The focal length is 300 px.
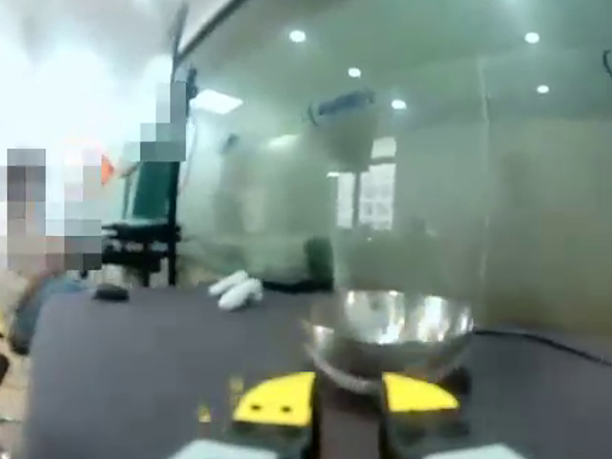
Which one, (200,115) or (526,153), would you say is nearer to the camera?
(526,153)

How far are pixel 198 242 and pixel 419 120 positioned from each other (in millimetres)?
1246

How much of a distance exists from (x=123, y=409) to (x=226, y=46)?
5.799 ft

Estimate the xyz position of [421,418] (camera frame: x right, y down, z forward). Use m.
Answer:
(0.030, 0.052, 0.066)

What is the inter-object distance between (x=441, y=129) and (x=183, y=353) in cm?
65.2

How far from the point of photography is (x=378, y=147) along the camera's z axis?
718mm

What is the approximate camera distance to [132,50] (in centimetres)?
219.5

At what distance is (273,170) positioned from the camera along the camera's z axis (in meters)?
1.037

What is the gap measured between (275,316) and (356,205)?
1.188 feet

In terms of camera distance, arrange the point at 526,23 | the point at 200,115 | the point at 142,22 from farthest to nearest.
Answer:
1. the point at 142,22
2. the point at 200,115
3. the point at 526,23

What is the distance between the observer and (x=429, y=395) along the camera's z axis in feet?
0.259

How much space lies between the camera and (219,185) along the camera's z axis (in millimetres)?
1344

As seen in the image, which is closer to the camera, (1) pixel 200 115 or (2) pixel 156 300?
(2) pixel 156 300

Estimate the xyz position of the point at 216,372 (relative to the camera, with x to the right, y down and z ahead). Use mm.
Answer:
(-114, 171, 325)

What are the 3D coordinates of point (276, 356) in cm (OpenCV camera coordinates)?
(-4.4, 17.3, 38.5)

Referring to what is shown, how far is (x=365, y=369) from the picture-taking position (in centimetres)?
23.4

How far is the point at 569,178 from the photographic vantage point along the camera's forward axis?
389 millimetres

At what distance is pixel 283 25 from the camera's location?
105.9cm

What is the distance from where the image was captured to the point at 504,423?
0.621 ft

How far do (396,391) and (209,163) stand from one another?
1.510 m

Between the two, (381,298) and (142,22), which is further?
(142,22)

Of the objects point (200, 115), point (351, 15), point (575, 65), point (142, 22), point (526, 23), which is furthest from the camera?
point (142, 22)

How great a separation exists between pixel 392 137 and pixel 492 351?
0.528 meters
